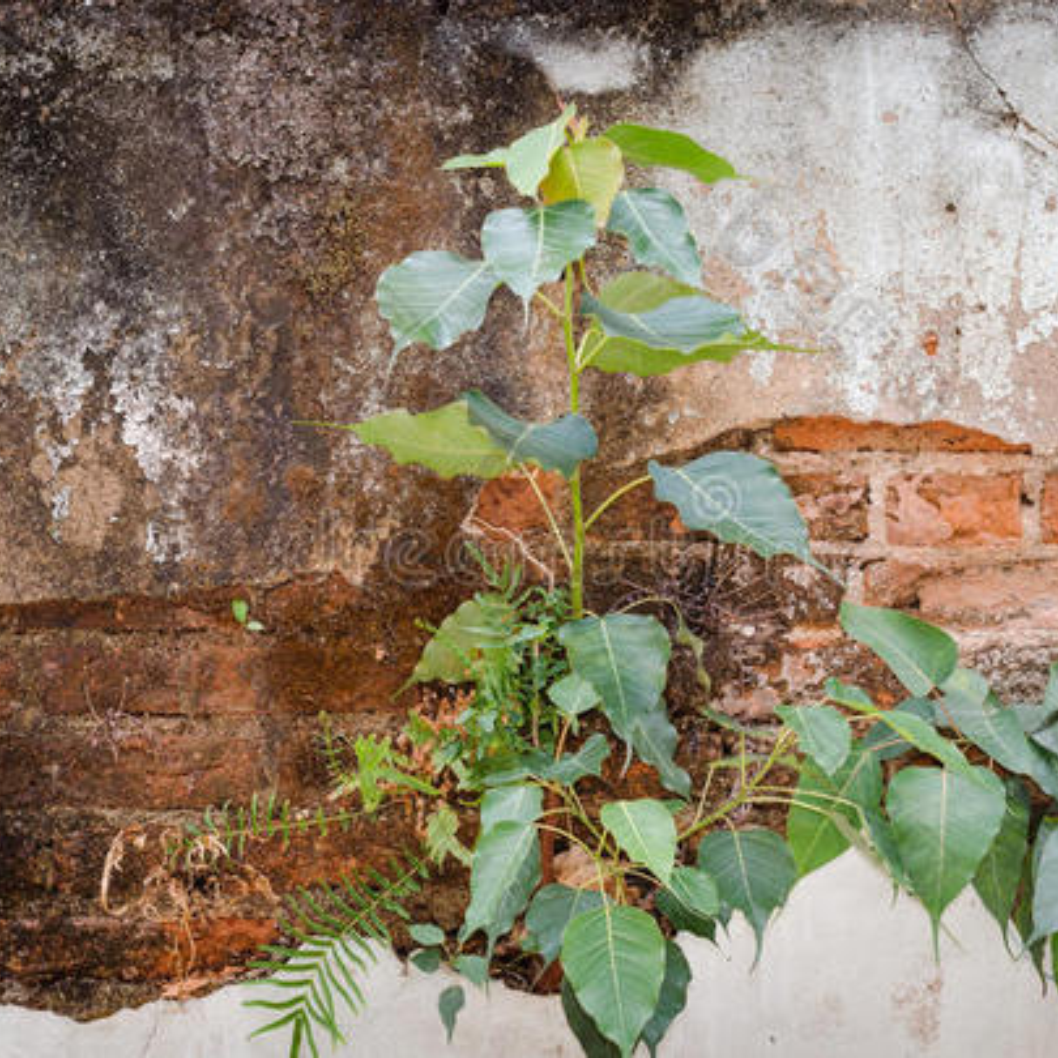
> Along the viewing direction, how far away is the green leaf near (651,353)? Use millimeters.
1191 millimeters
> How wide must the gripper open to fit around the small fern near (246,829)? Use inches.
1.6 inches
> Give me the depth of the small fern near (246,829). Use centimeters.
132.7 centimeters
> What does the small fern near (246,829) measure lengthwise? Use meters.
0.157 meters
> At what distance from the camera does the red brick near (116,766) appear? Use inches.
53.0 inches
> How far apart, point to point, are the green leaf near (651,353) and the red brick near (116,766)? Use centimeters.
53.6 centimeters
